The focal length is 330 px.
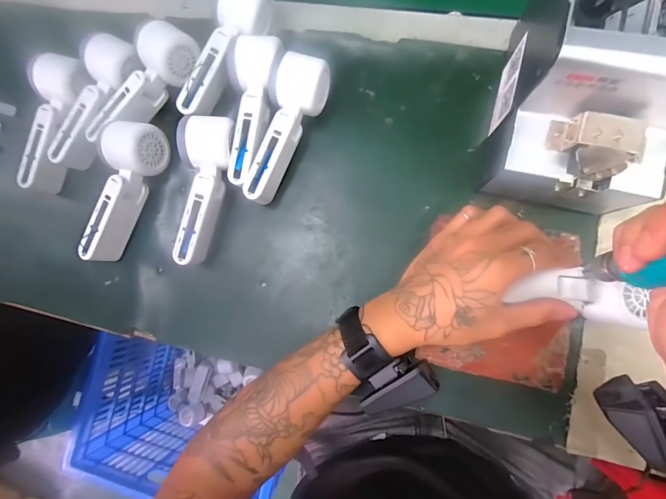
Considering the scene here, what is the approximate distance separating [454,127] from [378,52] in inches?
4.86

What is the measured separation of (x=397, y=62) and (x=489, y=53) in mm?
101

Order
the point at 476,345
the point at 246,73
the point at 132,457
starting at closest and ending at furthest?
the point at 476,345, the point at 246,73, the point at 132,457

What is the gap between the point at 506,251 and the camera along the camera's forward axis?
260 mm

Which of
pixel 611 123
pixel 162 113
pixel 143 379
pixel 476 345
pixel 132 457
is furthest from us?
pixel 143 379

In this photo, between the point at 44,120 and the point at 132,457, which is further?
the point at 132,457

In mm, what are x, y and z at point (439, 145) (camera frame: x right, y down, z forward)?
(120, -118, 372)

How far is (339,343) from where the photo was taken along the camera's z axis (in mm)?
289

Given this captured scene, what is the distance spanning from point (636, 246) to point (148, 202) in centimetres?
45.5

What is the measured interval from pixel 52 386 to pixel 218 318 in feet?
1.792

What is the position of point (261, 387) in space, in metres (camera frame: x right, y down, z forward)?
(-0.066, 0.128, 0.304)

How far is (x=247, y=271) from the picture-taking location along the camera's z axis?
38.6 centimetres

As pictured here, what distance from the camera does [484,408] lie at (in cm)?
33.6

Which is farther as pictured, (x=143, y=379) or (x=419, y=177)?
(x=143, y=379)

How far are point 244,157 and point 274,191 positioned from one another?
4.9cm

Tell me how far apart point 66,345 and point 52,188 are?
0.433m

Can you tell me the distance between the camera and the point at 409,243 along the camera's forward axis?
0.365 meters

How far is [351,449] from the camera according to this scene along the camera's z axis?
0.449 metres

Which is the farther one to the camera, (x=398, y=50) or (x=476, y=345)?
(x=398, y=50)

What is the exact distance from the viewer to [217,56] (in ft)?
1.191

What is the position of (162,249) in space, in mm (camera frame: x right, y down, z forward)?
(-207, 0, 399)

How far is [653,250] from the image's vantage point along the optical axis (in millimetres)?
184

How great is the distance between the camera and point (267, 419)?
288mm
